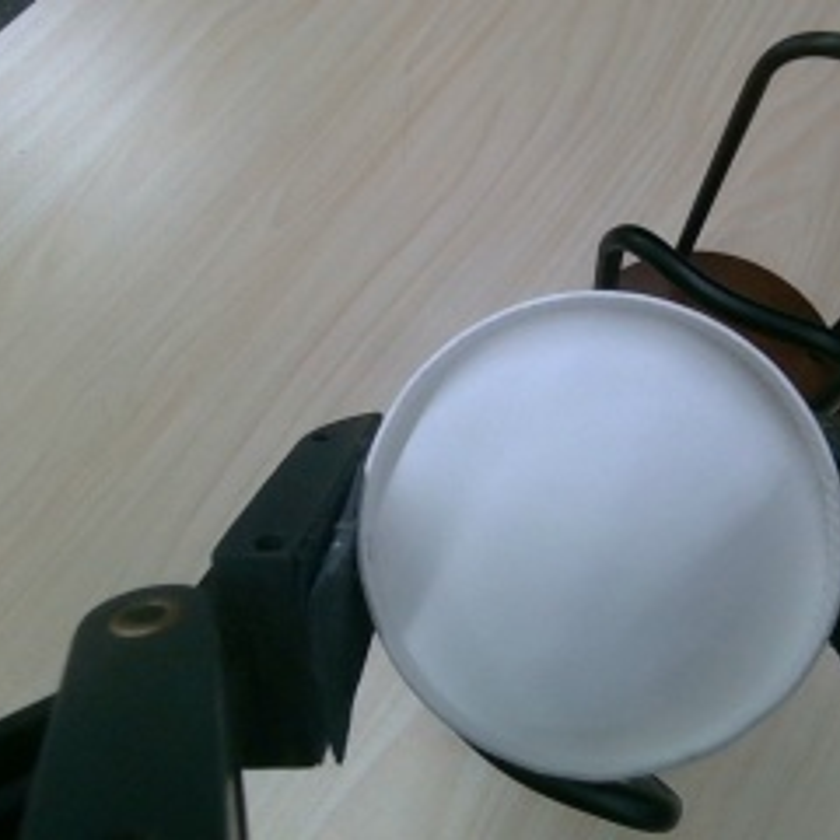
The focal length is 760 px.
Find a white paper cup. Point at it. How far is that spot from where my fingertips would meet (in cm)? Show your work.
Where the fingertips would meet: at (587, 464), depth ≈ 11.2 cm
White paper cup: at (603, 519), depth ≈ 8.3 cm
Ahead = object depth - fingertip depth = 8.3 - 11.2 = -2.9 cm
Right of the fingertips ≈ -0.1 cm
Down from the fingertips ≈ 0.4 cm
Straight-line distance = sqrt(ahead^2 + right^2 + down^2) = sqrt((-2.9)^2 + (-0.1)^2 + 0.4^2) = 2.9 cm
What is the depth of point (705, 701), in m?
0.080
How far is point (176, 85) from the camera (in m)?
0.345
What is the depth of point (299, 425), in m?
0.290
